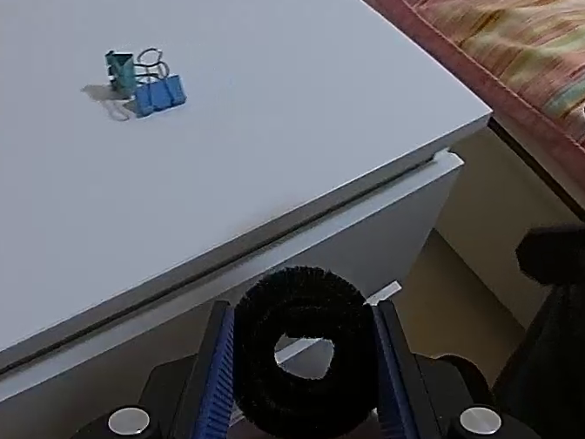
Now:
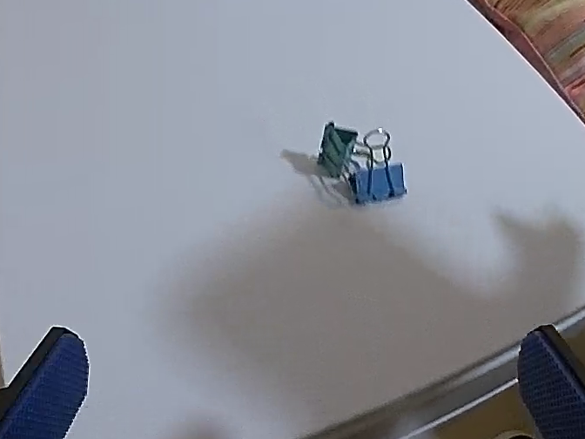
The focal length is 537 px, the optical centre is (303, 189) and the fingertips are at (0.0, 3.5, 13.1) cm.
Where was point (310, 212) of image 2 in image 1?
[101, 130]
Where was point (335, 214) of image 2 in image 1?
[123, 128]
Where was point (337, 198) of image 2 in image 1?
[126, 114]
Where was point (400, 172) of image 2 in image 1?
[178, 83]
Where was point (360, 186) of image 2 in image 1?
[142, 100]
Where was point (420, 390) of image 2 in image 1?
[197, 277]
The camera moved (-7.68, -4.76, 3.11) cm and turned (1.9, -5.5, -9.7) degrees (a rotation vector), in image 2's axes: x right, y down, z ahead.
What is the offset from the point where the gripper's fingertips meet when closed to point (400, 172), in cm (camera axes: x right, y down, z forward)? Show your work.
In image 1: (178, 83)
Lens distortion: small
Without the rotation = (178, 83) rotated by (-1.9, 5.5, 9.7) degrees = (249, 88)
Disparity in x = 249 - 400 = -151 px
Pixels from centre = 249 - 303 = -54 px
Depth = (focal length · move right - pixels from centre · move ahead) / disparity = (537 · (-7.68) - (-54) · 3.11) / (-151) = (-4124.16 - (-167.94)) / (-151) = -3956.22 / (-151) = 26.2 cm
Right of the camera = (x - centre x) · depth / focal length = (400 - 303) · 26.2 / 537 = 4.7 cm
Down from the camera = (y - centre y) · depth / focal length = (172 - 189) · 26.2 / 537 = -0.8 cm
Offset = (right, down, depth) - fingertips = (4.7, -0.8, 26.2) - (0.0, 3.5, 13.1) = (4.7, -4.3, 13.1) cm
Between the fingers? no
